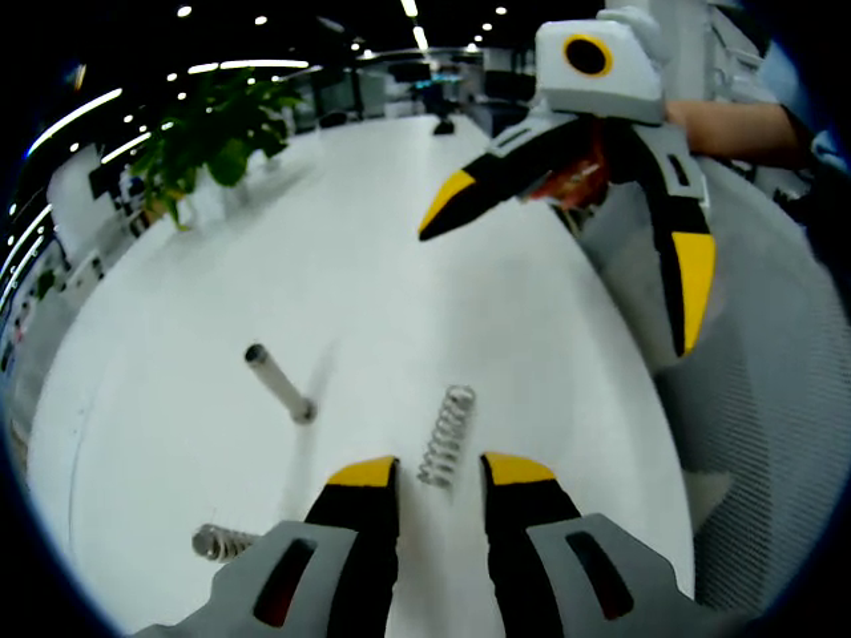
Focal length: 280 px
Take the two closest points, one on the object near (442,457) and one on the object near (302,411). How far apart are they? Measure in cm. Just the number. 6.8
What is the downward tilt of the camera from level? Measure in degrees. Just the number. 46
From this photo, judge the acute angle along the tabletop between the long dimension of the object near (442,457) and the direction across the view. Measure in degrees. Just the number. 71
